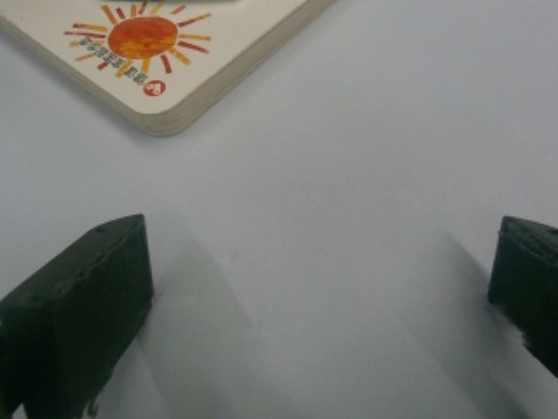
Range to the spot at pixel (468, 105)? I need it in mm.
128 millimetres.
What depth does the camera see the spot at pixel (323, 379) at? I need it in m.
0.089 metres.
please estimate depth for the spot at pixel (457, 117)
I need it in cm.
12.6 centimetres.
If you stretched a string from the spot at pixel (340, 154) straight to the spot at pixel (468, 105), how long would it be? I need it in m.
0.050 metres.
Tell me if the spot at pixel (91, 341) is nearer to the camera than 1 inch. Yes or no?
No.
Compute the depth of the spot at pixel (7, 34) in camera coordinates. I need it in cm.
14.7 centimetres.
